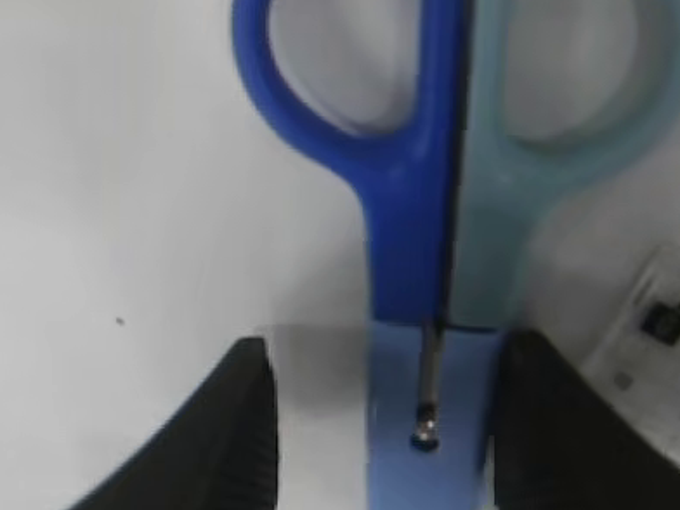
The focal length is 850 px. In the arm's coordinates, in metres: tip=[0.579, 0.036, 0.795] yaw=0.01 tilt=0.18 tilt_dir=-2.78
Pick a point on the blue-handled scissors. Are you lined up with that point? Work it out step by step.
Blue-handled scissors: at (439, 231)
Where the gripper would land: (382, 359)
Error right in the picture ≈ 0.007 m
Error up in the picture ≈ 0.024 m
Picture right, in the arm's axes = (cos(yaw), sin(yaw)) = (cos(0.01), sin(0.01)) = (1.000, 0.010)
Picture up, in the arm's axes = (-sin(yaw), cos(yaw)) = (-0.010, 1.000)
Move = error right × picture right + error up × picture up = 0.007 × (1.000, 0.010) + 0.024 × (-0.010, 1.000) = (0.007, 0.024) m
Target = tip + move = (0.579, 0.036) + (0.007, 0.024) = (0.586, 0.060) m
Distance to move = √(0.007² + 0.024²) = 0.025 m
Lined up (within 0.02 m)? 0.025 ≥ 0.02, so no
